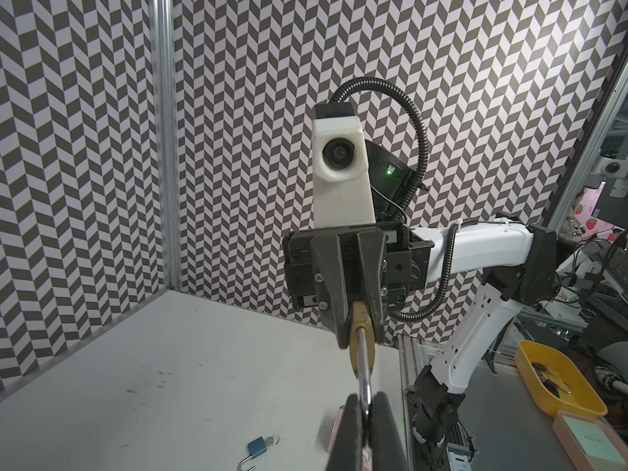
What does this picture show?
A robot arm holds a thin metal tool over a pale table in front of patterned walls.
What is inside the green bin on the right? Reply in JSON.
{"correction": "The bin on the right is yellow, not green.", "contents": "some small dark items"}
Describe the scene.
A white and black robot arm with a camera on it reaches over a pale table, its dark gripper holding a thin metal tool. A small blue padlock lies on the table, and a yellow bin sits off to the right. Behind everything are walls covered in a black-and-white geometric pattern.
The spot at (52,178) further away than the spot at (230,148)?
no
